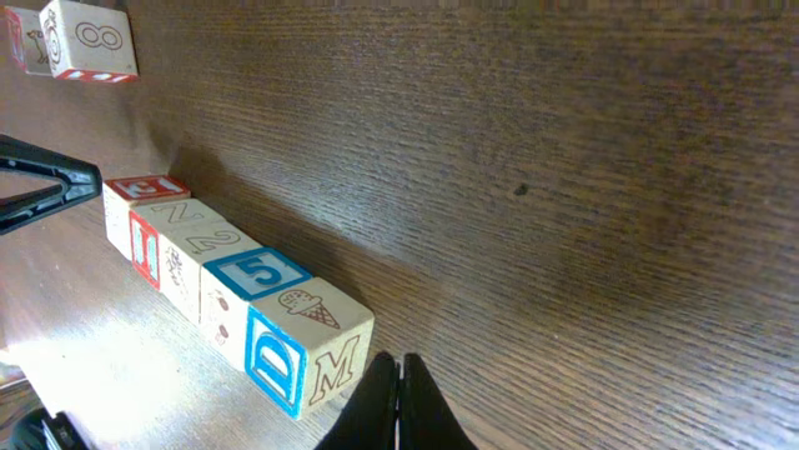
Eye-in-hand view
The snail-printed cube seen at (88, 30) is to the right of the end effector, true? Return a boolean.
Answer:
false
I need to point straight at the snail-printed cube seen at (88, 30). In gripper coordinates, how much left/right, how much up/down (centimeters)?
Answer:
The gripper should go 14.9 centimeters left and 7.6 centimeters up.
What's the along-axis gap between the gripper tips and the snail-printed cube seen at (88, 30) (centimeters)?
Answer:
Roughly 14.1 centimeters ahead of the tips.
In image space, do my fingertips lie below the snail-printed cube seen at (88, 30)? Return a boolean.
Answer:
True.
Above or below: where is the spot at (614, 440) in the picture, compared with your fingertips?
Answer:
In the picture, the spot at (614, 440) is below the fingertips.
